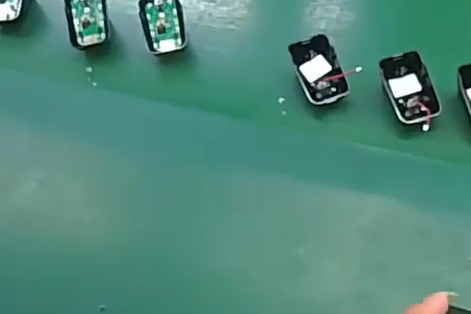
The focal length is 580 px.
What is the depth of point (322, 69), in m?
0.56
